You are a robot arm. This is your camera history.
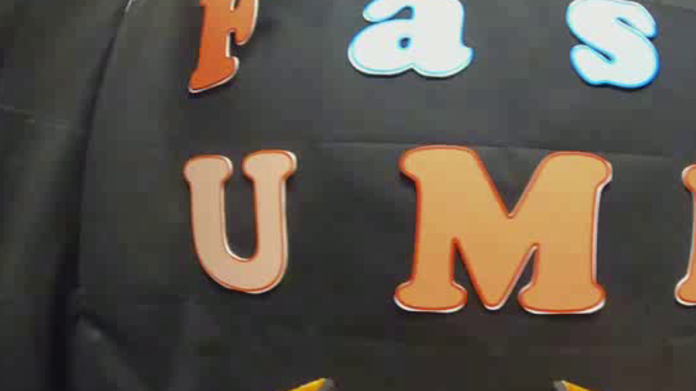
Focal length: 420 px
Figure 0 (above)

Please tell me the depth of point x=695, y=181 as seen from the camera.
48.0 cm

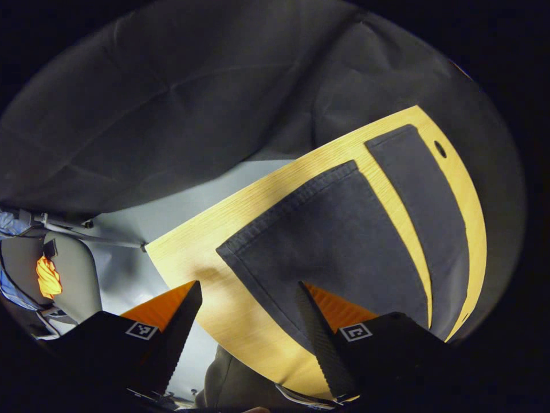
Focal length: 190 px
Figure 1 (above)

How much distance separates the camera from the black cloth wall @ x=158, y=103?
33.1 cm

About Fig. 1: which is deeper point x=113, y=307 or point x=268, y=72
point x=113, y=307

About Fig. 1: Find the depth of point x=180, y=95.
34.8 cm

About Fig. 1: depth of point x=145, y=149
46.3 cm

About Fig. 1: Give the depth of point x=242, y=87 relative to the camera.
41.4 cm

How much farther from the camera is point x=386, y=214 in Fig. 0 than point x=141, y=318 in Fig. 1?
67.0 cm

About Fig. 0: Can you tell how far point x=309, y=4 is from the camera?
83.9 cm

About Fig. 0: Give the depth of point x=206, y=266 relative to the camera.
85.4 cm

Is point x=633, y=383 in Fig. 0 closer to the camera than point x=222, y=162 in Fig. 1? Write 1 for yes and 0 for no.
1

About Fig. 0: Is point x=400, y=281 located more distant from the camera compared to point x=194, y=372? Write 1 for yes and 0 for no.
0

